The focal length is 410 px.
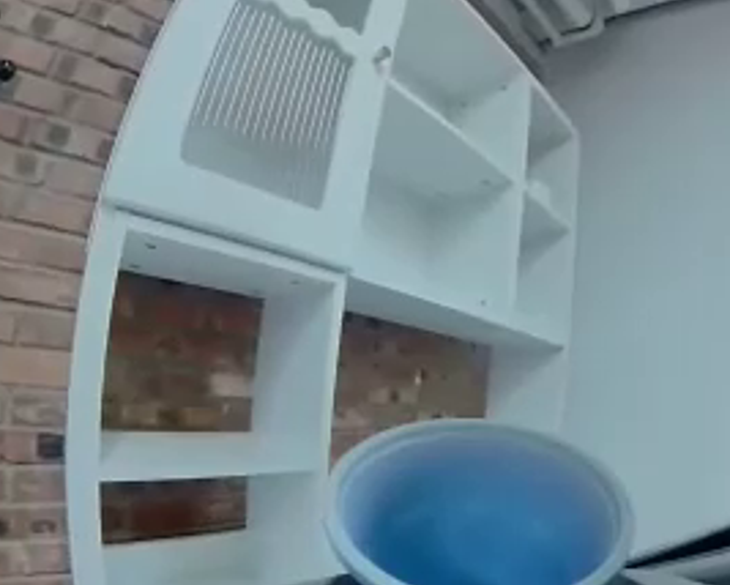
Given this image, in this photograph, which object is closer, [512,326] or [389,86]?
[389,86]

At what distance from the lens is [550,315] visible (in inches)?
39.61

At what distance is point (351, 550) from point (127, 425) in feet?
2.364

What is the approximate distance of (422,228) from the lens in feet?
3.322

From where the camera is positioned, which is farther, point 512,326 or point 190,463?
point 512,326

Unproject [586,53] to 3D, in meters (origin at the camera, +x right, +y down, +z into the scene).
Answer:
(0.840, -1.041, 1.480)

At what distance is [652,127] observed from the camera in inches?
46.89

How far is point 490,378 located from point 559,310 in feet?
0.947

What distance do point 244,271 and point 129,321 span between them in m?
0.271

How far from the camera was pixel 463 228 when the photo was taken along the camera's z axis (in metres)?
0.946

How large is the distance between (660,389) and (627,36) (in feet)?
4.625

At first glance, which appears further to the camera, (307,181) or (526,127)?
(526,127)

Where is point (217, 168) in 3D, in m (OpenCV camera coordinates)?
(-0.164, -0.138, 0.469)

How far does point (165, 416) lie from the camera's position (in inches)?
27.18

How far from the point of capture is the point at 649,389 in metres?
0.977

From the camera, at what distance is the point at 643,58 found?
128.1 centimetres

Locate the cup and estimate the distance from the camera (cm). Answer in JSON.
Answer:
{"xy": [479, 567], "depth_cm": 9.1}

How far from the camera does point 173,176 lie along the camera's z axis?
43.2cm
